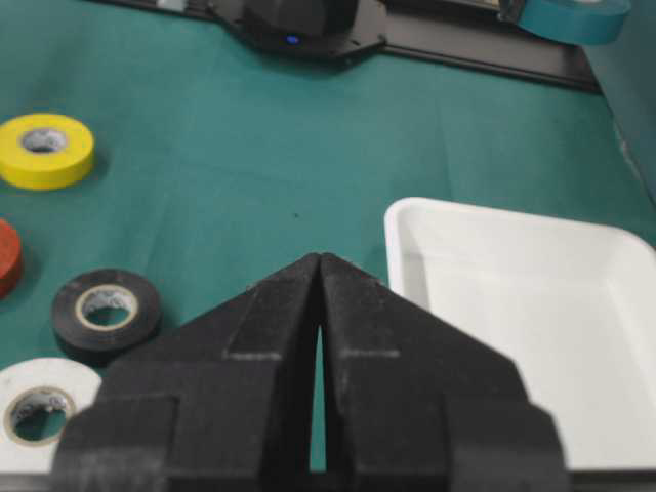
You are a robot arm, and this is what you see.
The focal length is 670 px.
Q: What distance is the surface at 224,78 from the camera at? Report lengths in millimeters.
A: about 644 millimeters
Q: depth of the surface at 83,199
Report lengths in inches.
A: about 19.4 inches
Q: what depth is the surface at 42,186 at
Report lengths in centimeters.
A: about 48.9 centimeters
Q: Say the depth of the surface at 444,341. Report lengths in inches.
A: about 3.8 inches
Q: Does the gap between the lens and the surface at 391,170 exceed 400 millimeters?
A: yes
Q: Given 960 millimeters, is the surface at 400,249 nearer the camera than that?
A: yes
